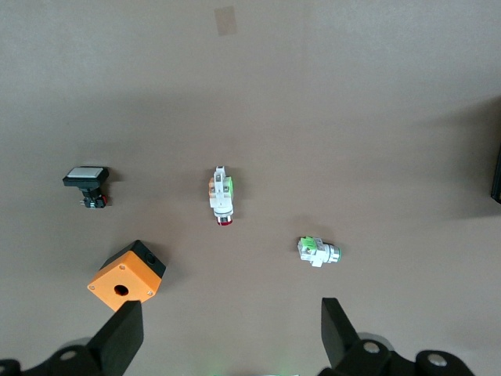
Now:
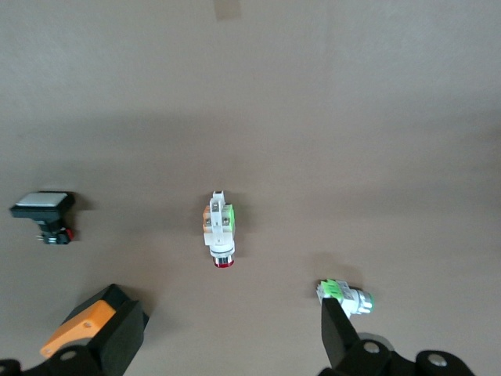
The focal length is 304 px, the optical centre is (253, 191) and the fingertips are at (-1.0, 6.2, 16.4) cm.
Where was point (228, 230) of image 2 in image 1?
[228, 196]
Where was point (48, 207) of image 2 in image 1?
[91, 178]
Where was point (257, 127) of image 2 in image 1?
[249, 116]
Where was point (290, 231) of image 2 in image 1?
[276, 198]
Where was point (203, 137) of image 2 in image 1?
[208, 124]
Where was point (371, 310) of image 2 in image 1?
[338, 260]
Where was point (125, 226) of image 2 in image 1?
[148, 194]
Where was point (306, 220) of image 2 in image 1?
[289, 189]
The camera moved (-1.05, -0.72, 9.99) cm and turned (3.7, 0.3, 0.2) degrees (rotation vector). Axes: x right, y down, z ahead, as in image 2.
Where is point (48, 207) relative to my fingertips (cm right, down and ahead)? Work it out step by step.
Same point in image 1: (91, 178)
Lens distortion: small
With the camera's turn undone = (91, 178) rotated by (-3.7, -0.3, -0.2) degrees = (89, 198)
Shift in x = 89 - 48 = 41 px
Pixels from centre = 89 - 253 = -164 px
Depth = (focal length * move right - pixels from centre * move ahead) / shift = (304 * (-1.05) - (-164) * 9.99) / 41 = (-319.2 - (-1638.36)) / 41 = 1319.16 / 41 = 32.2 cm
Right of the camera ≈ -21.9 cm
Down from the camera ≈ 1.8 cm
Offset = (right, down, depth) - fingertips = (-21.9, 1.8, 32.2) - (-1.0, 6.2, 16.4) = (-20.9, -4.4, 15.8) cm
Would closing now pinch that exact spot? no
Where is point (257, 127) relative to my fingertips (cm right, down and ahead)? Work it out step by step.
Same point in image 1: (249, 116)
Lens distortion: small, but the parallax is too slight for a reliable depth
Estimated depth ≈ 31.3 cm
Right of the camera = (x - centre x) * depth / focal length = (257 - 253) * 31.3 / 304 = 0.4 cm
Down from the camera = (y - centre y) * depth / focal length = (127 - 191) * 31.3 / 304 = -6.6 cm
Offset = (right, down, depth) - fingertips = (0.4, -6.6, 31.3) - (-1.0, 6.2, 16.4) = (1.4, -12.8, 14.9) cm
Would closing now pinch that exact spot? no
